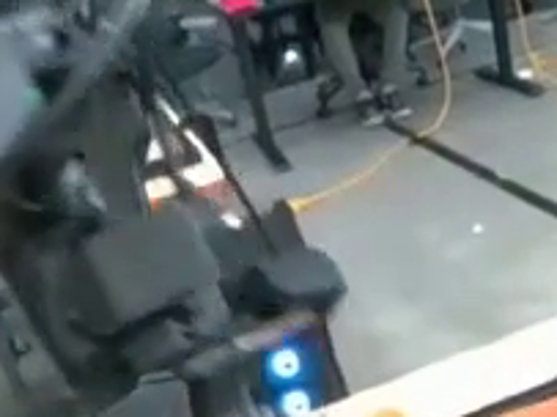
From the viewpoint of this photo, the spot at x=9, y=264 is 1.2 ft away.
In camera coordinates, the spot at x=445, y=396 has a depth of 2.7 ft.
In camera coordinates, the spot at x=423, y=168 has a depth of 13.1 ft.
